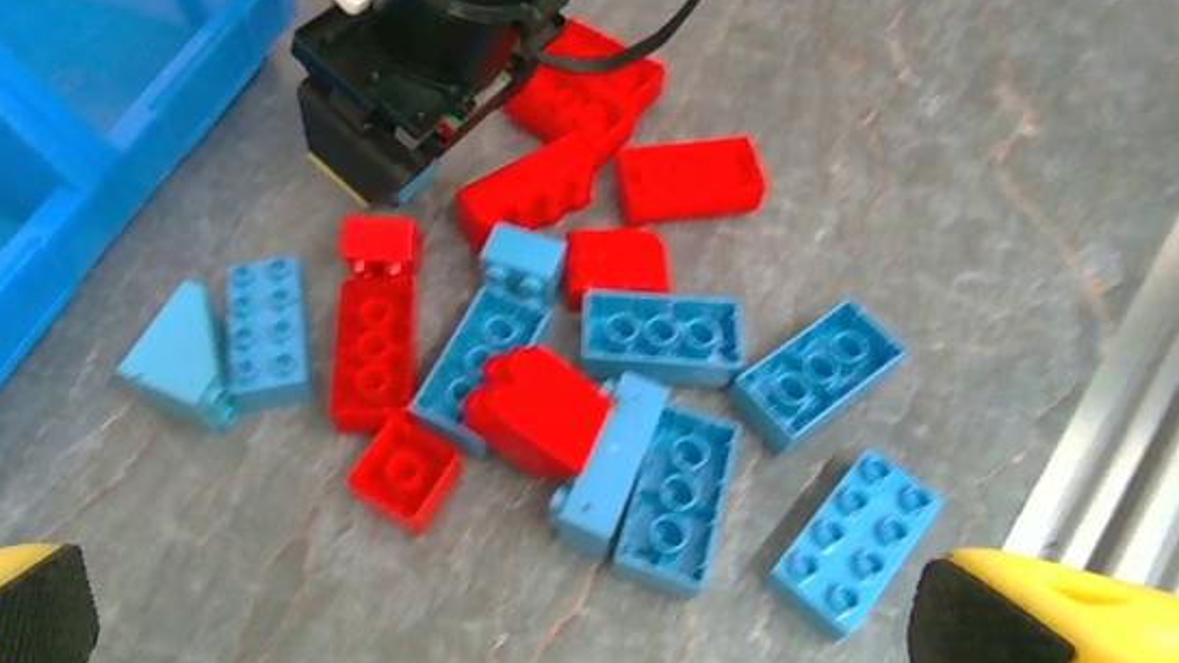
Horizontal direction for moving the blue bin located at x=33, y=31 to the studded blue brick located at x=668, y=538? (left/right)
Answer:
right
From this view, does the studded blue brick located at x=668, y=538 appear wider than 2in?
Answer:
no
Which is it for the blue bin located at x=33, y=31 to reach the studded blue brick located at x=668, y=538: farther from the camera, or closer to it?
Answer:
closer
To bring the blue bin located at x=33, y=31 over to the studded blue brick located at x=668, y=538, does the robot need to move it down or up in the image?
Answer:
down
